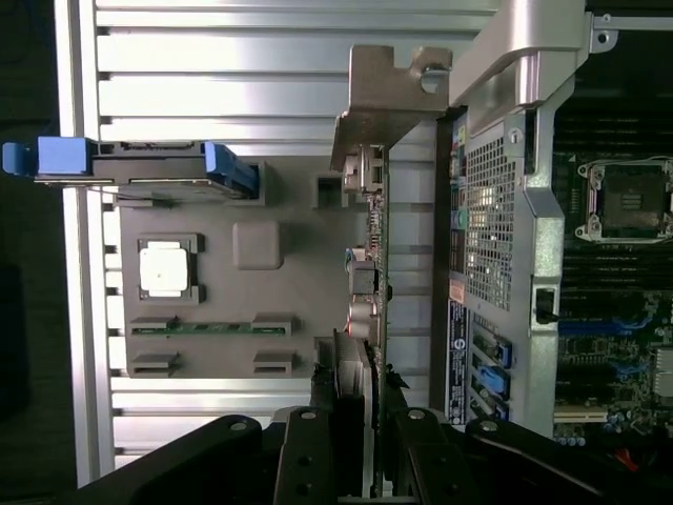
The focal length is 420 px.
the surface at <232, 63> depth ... 37.8 cm
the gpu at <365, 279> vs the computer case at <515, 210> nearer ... the gpu
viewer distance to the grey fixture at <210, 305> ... 38.9 cm
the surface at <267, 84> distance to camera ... 38.0 cm
